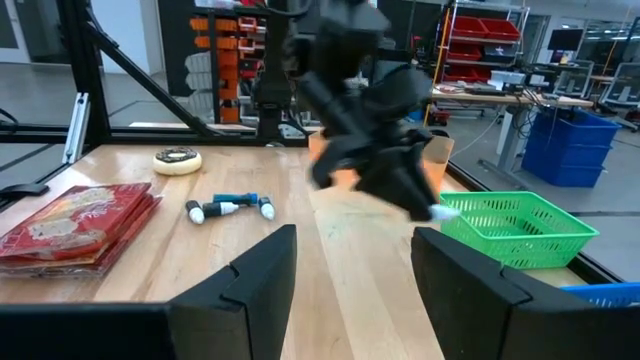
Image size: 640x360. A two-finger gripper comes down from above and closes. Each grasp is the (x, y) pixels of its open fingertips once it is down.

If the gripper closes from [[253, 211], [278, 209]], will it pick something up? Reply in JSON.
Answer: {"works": true}

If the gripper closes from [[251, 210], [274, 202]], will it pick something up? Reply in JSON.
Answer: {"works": true}

